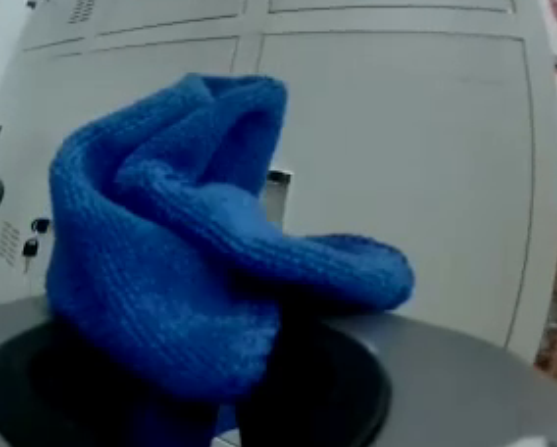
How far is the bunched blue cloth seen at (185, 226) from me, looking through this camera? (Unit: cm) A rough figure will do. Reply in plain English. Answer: The range from the camera to the bunched blue cloth seen at (185, 226) is 7 centimetres.
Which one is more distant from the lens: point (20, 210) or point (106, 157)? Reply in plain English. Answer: Between point (20, 210) and point (106, 157), the more distant from the lens is point (20, 210).
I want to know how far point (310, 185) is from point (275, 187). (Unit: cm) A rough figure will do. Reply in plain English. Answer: Straight-line distance, point (310, 185) to point (275, 187): 3 centimetres.
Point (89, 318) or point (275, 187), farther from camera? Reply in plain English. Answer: Of point (89, 318) and point (275, 187), the more distant from the viewpoint is point (275, 187).
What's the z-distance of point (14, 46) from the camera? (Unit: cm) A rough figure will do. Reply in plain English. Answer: The depth at point (14, 46) is 42 centimetres.
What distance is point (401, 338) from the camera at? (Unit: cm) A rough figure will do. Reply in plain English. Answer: From the viewpoint of this photo, point (401, 338) is 8 centimetres away.
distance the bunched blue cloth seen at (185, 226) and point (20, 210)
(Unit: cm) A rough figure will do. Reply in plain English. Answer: The estimated distance from point (20, 210) to the bunched blue cloth seen at (185, 226) is 49 centimetres.
